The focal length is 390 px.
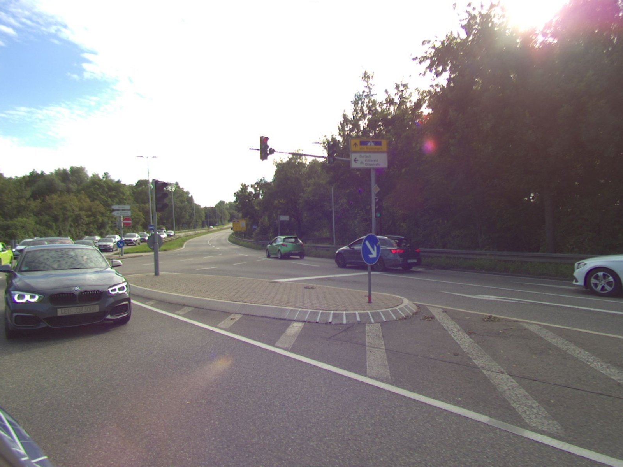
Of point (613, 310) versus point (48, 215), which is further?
point (48, 215)

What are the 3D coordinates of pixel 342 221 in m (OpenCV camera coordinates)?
(2.63, -1.02, 32.63)

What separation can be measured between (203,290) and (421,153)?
16.6 metres

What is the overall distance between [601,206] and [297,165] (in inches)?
1276

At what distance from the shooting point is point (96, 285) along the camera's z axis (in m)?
6.90

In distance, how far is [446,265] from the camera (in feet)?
53.7

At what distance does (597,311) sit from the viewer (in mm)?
7002

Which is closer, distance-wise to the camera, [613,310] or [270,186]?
[613,310]

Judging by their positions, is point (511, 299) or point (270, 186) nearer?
point (511, 299)

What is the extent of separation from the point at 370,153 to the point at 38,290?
64.9 ft

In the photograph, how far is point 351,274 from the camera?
48.8 ft

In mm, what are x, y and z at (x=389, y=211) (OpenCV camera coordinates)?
(6029, -1627, 30040)

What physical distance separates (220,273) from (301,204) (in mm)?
26293

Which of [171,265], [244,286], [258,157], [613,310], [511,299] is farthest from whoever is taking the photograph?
[171,265]

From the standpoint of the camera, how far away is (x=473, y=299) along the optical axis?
862 centimetres

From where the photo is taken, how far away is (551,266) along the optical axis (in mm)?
13120

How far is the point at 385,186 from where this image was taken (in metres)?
23.4

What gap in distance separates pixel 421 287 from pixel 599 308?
13.6 feet

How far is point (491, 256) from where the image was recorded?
598 inches

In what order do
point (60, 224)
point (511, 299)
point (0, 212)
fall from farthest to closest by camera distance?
point (60, 224)
point (0, 212)
point (511, 299)

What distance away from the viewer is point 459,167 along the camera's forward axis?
21.0 metres

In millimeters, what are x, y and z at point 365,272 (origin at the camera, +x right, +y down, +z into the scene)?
(2165, 1513, 15476)

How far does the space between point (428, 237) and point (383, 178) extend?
19.2 ft
